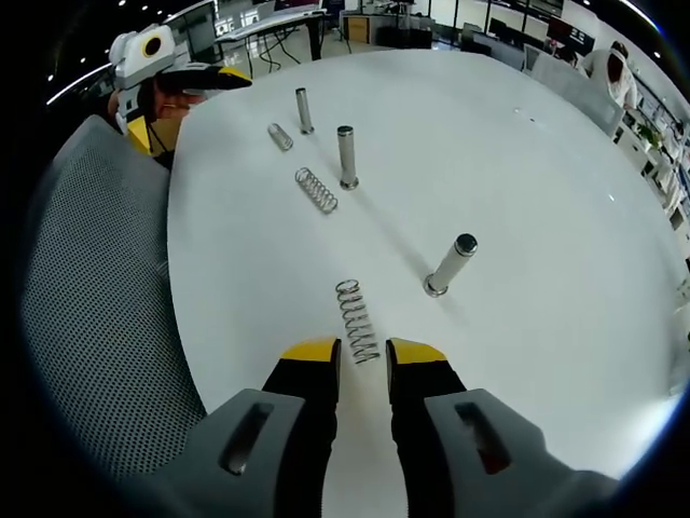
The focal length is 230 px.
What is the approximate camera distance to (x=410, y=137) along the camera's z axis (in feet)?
0.846

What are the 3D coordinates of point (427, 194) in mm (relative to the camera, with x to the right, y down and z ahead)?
(69, -52, 198)

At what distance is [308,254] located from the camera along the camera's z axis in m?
0.164

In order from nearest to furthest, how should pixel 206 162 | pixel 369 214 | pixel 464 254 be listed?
pixel 464 254
pixel 369 214
pixel 206 162

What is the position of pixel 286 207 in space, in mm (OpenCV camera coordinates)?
(-58, -38, 191)

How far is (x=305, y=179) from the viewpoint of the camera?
0.208m

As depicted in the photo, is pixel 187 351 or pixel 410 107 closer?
pixel 187 351

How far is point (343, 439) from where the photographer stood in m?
0.095

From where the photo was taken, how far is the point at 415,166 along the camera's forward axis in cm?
22.2

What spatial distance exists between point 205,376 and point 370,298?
126 millimetres

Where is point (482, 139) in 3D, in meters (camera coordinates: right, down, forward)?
(0.193, -0.166, 0.272)

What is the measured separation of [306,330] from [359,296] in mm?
40

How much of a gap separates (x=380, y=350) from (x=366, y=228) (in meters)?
0.092

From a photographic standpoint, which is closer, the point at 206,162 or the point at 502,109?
the point at 206,162

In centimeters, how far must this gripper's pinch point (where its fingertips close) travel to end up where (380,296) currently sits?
4.0

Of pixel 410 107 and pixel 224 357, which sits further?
pixel 410 107

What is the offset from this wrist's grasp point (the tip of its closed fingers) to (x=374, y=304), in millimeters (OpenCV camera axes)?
(10, -28, 16)

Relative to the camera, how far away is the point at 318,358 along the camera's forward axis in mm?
90

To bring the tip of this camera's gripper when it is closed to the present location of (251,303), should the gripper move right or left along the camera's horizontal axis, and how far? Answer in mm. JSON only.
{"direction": "left", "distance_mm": 73}

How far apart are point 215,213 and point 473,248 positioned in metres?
0.217

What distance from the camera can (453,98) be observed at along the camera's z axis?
1.174ft

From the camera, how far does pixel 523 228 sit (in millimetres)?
177

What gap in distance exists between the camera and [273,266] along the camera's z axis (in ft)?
0.519

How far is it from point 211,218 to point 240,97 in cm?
38.2

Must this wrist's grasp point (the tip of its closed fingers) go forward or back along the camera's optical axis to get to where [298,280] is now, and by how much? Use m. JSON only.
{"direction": "forward", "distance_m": 0.027}

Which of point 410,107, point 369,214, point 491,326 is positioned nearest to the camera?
point 491,326

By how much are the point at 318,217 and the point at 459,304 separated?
0.126 metres
